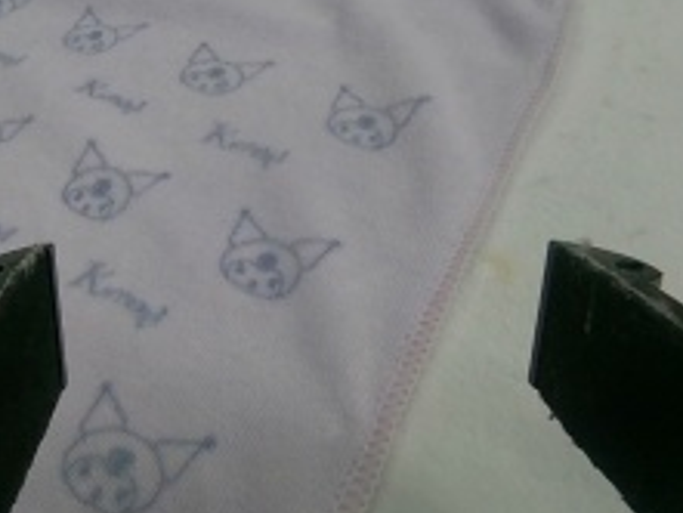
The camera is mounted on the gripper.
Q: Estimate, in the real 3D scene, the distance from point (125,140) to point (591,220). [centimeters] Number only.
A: 13.2
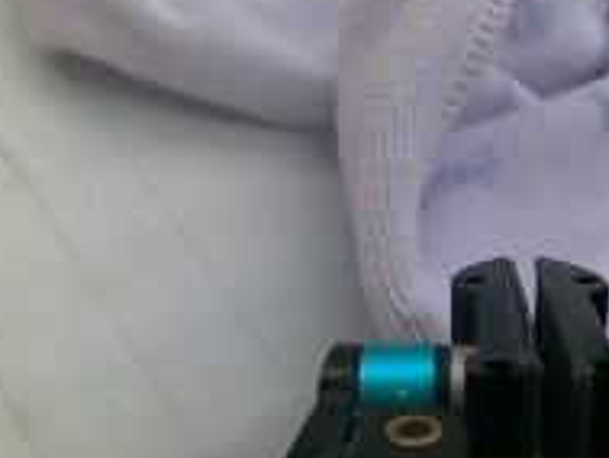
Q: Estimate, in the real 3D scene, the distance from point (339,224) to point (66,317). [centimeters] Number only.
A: 5.7
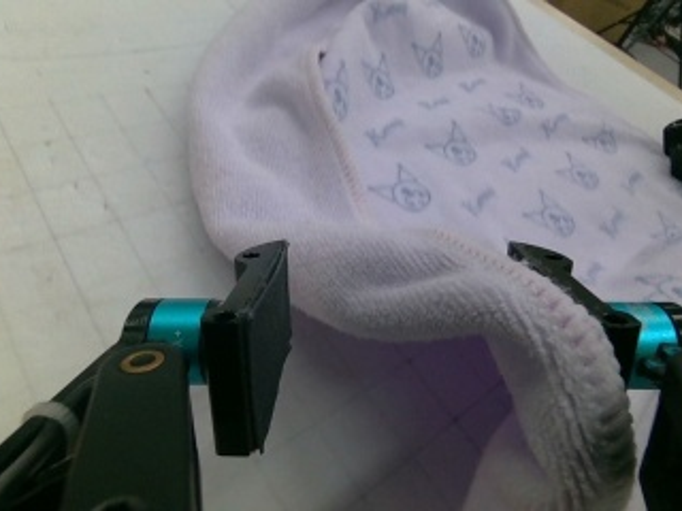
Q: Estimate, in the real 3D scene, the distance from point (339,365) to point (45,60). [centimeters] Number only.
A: 19.0
